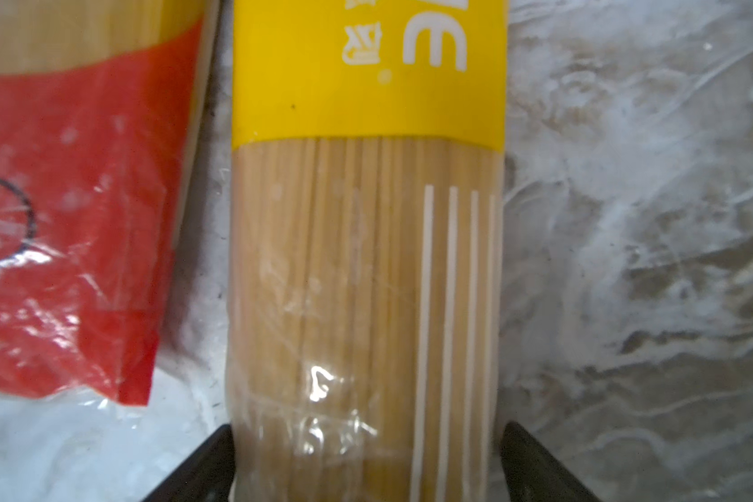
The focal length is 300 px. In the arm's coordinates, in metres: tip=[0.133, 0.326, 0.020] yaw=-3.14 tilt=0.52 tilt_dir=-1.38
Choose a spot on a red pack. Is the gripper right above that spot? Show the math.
Red pack: pixel (64, 147)
Going straight down, the gripper lands at: (369, 429)
Error right in the image ≈ -0.076 m
Error up in the image ≈ 0.079 m
Image right, in the arm's axes = (cos(yaw), sin(yaw)) = (cos(-3.14), sin(-3.14)) = (-1.000, -0.002)
Image up, in the arm's axes = (-sin(yaw), cos(yaw)) = (0.002, -1.000)
Move = error right · image right + error up · image up = -0.076 · (-1.000, -0.002) + 0.079 · (0.002, -1.000) = (0.076, -0.079) m
Target = tip + move = (0.133, 0.326) + (0.076, -0.079) = (0.209, 0.247) m
Distance to move = √(0.076² + (-0.079)²) = 0.110 m
Lined up (within 0.02 m)? 0.110 ≥ 0.02, so no
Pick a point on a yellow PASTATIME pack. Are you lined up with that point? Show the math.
Yellow PASTATIME pack: pixel (345, 68)
Going straight down, the gripper lands at: (369, 429)
Error right in the image ≈ -0.002 m
Error up in the image ≈ 0.093 m
Image right, in the arm's axes = (cos(yaw), sin(yaw)) = (cos(-3.14), sin(-3.14)) = (-1.000, -0.002)
Image up, in the arm's axes = (-sin(yaw), cos(yaw)) = (0.002, -1.000)
Move = error right · image right + error up · image up = -0.002 · (-1.000, -0.002) + 0.093 · (0.002, -1.000) = (0.002, -0.093) m
Target = tip + move = (0.133, 0.326) + (0.002, -0.093) = (0.135, 0.233) m
Distance to move = √(0.002² + (-0.093)²) = 0.093 m
Lined up (within 0.02 m)? 0.093 ≥ 0.02, so no
